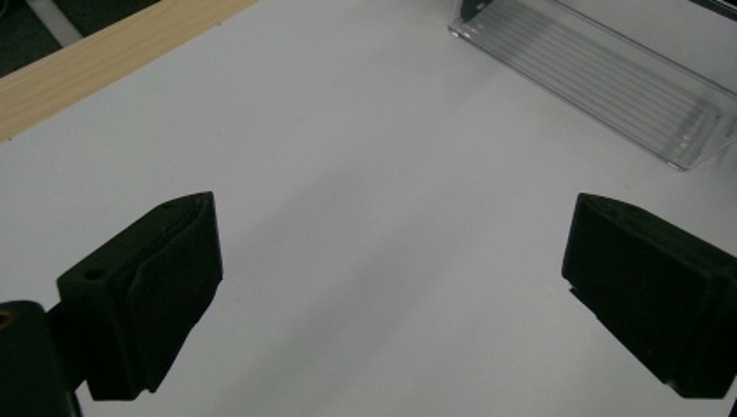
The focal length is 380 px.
How much further from the lens than the surface at (x=190, y=259) is the surface at (x=588, y=383)? Use a full sentence.
The range offset of the surface at (x=588, y=383) beyond the surface at (x=190, y=259) is 6.3 in.
How much further from the lens than the surface at (x=265, y=176) is the surface at (x=277, y=51)? Use a full sentence.
The range offset of the surface at (x=277, y=51) beyond the surface at (x=265, y=176) is 2.4 in.
How much further from the lens than the surface at (x=647, y=353) is the surface at (x=527, y=108)? Use a full sentence.
The range offset of the surface at (x=527, y=108) beyond the surface at (x=647, y=353) is 10.4 in.
How far away from the viewer does the surface at (x=736, y=225) sit? Use a full sentence.
The depth of the surface at (x=736, y=225) is 11.5 in.
How far is the surface at (x=588, y=383) away from the surface at (x=647, y=353)? Use a full sentence.
The distance from the surface at (x=588, y=383) to the surface at (x=647, y=353) is 8.0 in.
